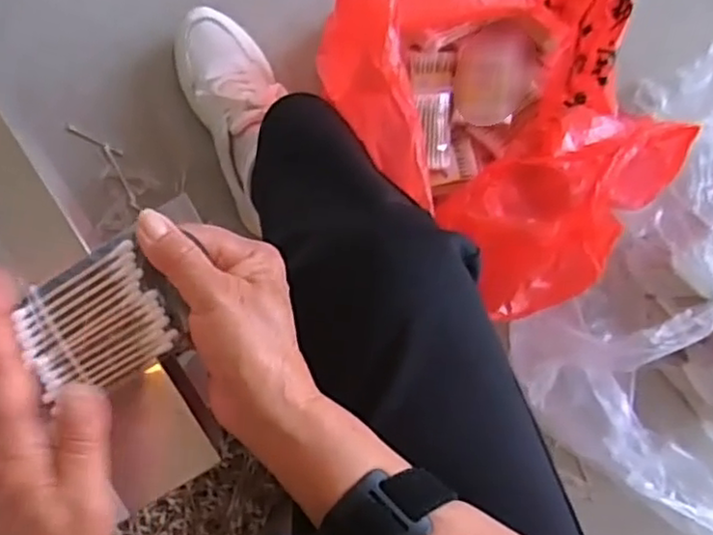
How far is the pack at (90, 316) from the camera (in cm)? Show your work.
Endpoints: (31, 370), (173, 287)
Real span ≈ 8.3 cm
Apparent span = √((173 - 31)² + (370 - 287)²) = 164 px
Focal length ≈ 670 px
Distance from the camera = focal length × real span / apparent span = 670 × 8.3 / 164 = 33.9 cm
